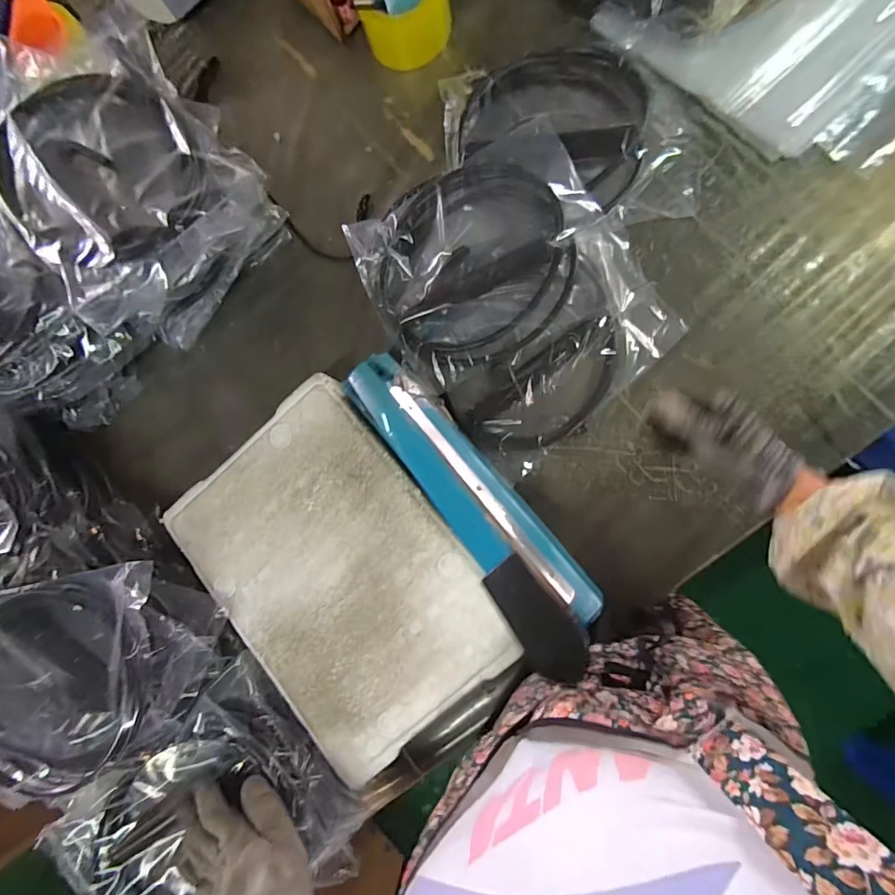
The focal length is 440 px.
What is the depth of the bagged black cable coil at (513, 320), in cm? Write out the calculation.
Endpoints: (437, 176), (581, 426)
Real size: about 35.6 cm
Size in pixels = sqrt((581 - 437)^2 + (426 - 176)^2) = 289 px
Depth = focal length * real size / size in pixels = 440 * 35.6 / 289 = 54.2 cm
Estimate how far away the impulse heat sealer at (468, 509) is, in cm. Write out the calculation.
Endpoints: (373, 355), (585, 669)
Real size: about 41.4 cm
Size in pixels = sqrt((585 - 373)^2 + (669 - 355)^2) = 379 px
Depth = focal length * real size / size in pixels = 440 * 41.4 / 379 = 48.1 cm
